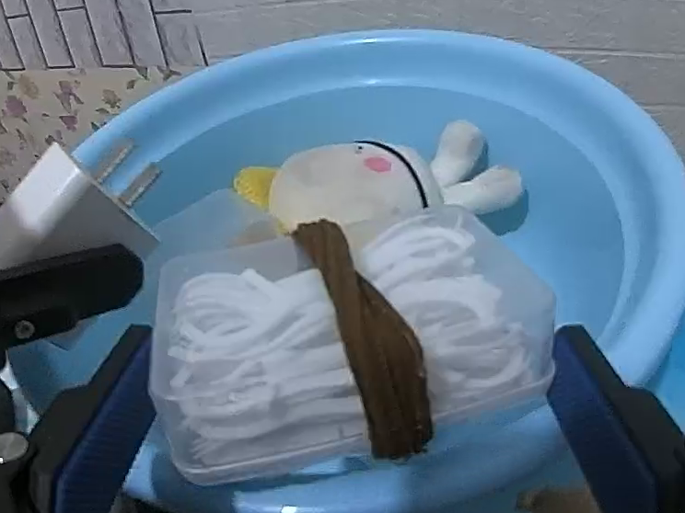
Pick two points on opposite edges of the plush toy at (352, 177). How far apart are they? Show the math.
True span ≈ 11.5 cm
Edge pixels: (235, 188), (475, 166)
Span in pixels = sqrt((475 - 235)^2 + (188 - 166)^2) = 241 px
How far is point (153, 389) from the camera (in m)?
0.096
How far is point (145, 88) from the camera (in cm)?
88.8
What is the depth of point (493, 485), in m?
0.101
